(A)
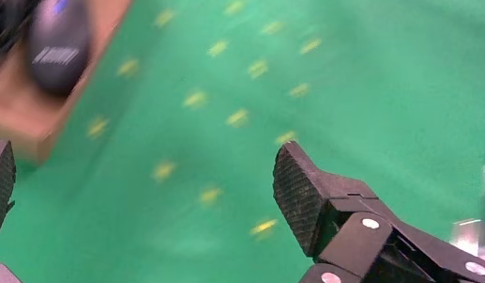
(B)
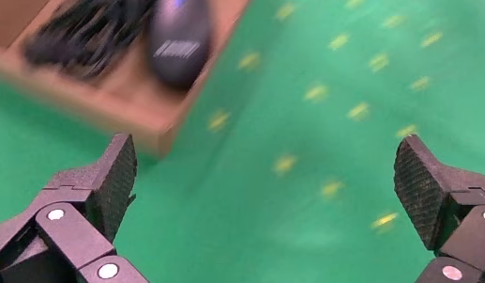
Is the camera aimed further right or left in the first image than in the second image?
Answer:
right
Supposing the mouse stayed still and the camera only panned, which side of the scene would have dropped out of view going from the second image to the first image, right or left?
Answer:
left
